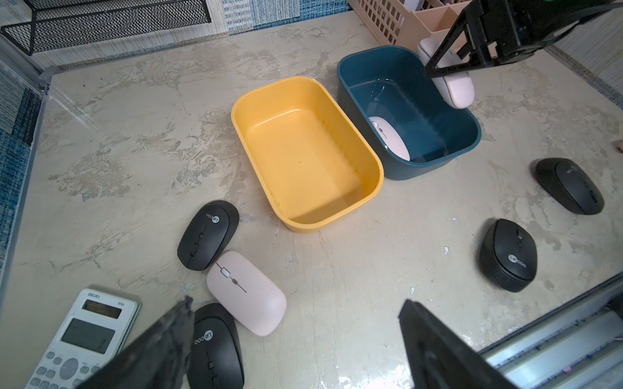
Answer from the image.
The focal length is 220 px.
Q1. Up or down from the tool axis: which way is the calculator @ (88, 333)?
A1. The gripper should go down.

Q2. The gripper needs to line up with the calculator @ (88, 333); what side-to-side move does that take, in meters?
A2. Looks like 0.25 meters to the left.

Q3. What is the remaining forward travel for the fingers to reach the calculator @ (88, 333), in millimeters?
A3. 93 millimeters from the fingertips.

